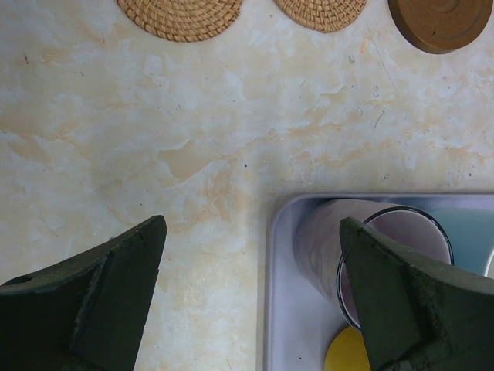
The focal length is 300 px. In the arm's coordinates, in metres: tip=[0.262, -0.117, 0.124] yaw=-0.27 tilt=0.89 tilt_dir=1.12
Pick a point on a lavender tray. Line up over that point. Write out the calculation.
Lavender tray: pixel (282, 255)
Where the gripper would land: (226, 209)
Offset right in the picture ≈ 0.049 m
Offset up in the picture ≈ -0.041 m
Picture right, in the arm's axes = (cos(yaw), sin(yaw)) = (cos(-0.27), sin(-0.27)) = (0.964, -0.267)
Picture up, in the arm's axes = (-sin(yaw), cos(yaw)) = (0.267, 0.964)
Move = offset right × picture right + offset up × picture up = 0.049 × (0.964, -0.267) + (-0.041) × (0.267, 0.964) = (0.036, -0.053) m
New position = tip + move = (0.262, -0.117) + (0.036, -0.053) = (0.298, -0.170) m
Length of the move = √(0.036² + (-0.053)²) = 0.064 m
Lined up before moving (within 0.02 m)? 0.064 ≥ 0.02, so no
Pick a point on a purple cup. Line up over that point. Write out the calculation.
Purple cup: pixel (409, 232)
Where the gripper would land: (226, 209)
Offset right in the picture ≈ 0.127 m
Offset up in the picture ≈ -0.015 m
Picture right, in the arm's axes = (cos(yaw), sin(yaw)) = (cos(-0.27), sin(-0.27)) = (0.964, -0.267)
Picture up, in the arm's axes = (-sin(yaw), cos(yaw)) = (0.267, 0.964)
Move = offset right × picture right + offset up × picture up = 0.127 × (0.964, -0.267) + (-0.015) × (0.267, 0.964) = (0.118, -0.048) m
New position = tip + move = (0.262, -0.117) + (0.118, -0.048) = (0.380, -0.165) m
Length of the move = √(0.118² + (-0.048)²) = 0.127 m
Lined up before moving (within 0.02 m)? 0.127 ≥ 0.02, so no
